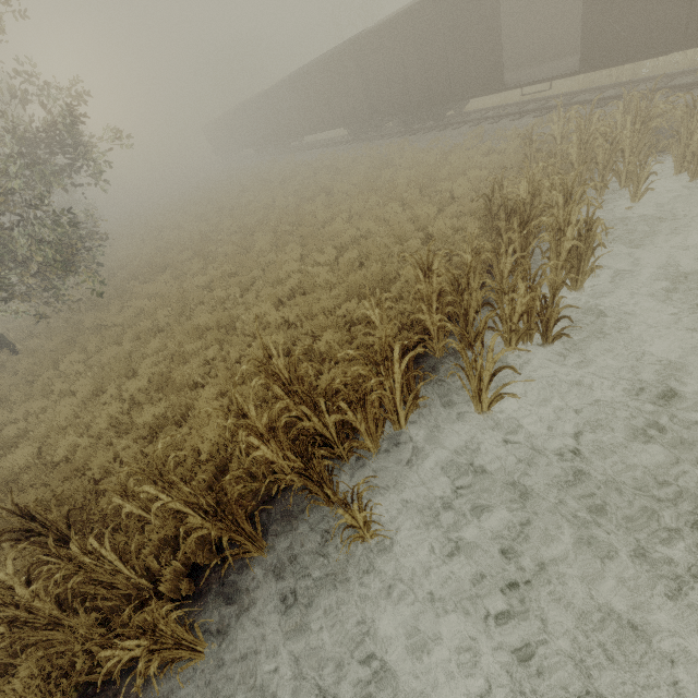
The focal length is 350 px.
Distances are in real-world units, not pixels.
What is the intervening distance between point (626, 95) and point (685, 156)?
2418mm

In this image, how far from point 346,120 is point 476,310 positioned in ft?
70.2

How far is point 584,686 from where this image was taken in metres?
2.96

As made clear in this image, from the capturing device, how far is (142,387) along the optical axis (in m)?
7.77

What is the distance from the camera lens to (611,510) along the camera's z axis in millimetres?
3812

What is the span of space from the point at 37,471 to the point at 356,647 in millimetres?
6937

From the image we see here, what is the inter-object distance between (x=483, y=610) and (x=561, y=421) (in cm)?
253

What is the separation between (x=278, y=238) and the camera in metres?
13.0

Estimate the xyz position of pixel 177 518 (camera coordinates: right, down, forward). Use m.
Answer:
(-2.41, 2.38, 4.90)

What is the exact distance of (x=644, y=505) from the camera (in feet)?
12.4

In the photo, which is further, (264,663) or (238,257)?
(238,257)

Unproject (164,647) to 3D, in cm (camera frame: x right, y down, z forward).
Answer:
(-182, 294, 344)

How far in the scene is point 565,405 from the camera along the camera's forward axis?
16.0 feet

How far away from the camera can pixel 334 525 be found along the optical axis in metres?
4.53

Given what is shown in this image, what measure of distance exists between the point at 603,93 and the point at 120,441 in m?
18.6

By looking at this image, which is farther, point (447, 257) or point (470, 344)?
point (447, 257)

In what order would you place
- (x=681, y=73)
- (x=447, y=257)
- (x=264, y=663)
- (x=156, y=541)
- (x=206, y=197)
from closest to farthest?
1. (x=264, y=663)
2. (x=156, y=541)
3. (x=447, y=257)
4. (x=681, y=73)
5. (x=206, y=197)

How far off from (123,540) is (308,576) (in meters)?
2.34

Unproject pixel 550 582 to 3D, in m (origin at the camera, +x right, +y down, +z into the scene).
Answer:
(2.04, 2.37, 3.53)

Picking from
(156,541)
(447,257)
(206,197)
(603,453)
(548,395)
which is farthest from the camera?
(206,197)

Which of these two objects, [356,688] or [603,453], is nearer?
[356,688]

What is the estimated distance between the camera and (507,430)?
4.83 metres

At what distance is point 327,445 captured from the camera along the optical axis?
543cm
